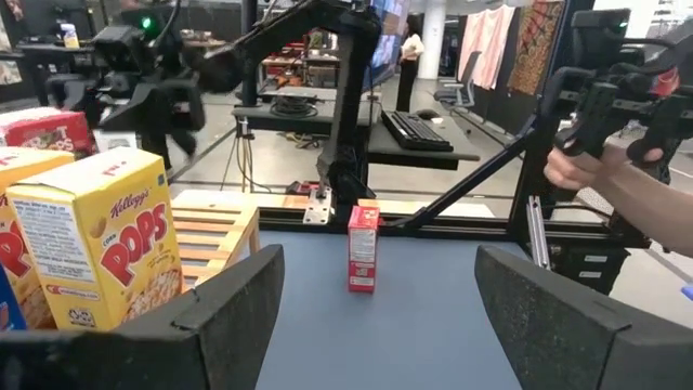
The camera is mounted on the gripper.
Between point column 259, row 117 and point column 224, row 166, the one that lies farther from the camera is point column 224, row 166.
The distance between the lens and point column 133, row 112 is 385 millimeters.
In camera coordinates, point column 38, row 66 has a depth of 3462 millimeters.
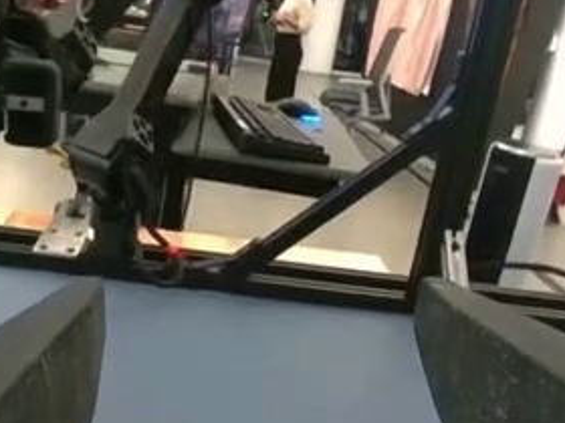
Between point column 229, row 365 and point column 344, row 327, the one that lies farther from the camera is point column 344, row 327.
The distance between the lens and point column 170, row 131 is 1122 millimeters.
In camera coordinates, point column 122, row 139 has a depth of 655 millimeters.
